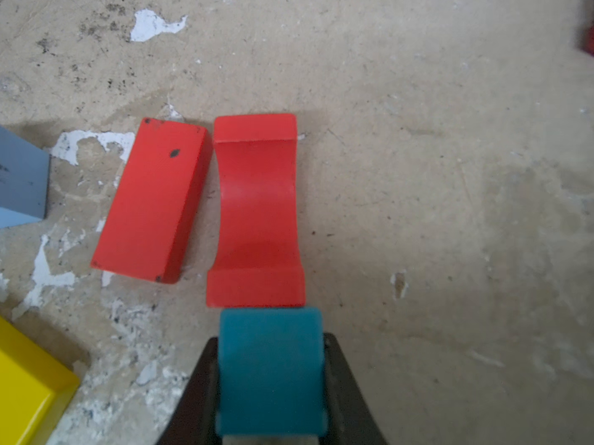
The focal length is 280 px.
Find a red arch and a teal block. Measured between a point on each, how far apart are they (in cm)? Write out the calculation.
Red arch: at (255, 209), depth ≈ 11.0 cm
Teal block: at (269, 371), depth ≈ 7.8 cm
Gap in the image plane ≈ 4.0 cm
Depth gap = 11.0 - 7.8 = 3.2 cm
Distance = √(gap in the image plane² + depth gap²) = √(4.0² + 3.2²) = 5.1 cm
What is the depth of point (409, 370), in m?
0.101
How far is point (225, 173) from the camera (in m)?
0.113
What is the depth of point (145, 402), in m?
0.103
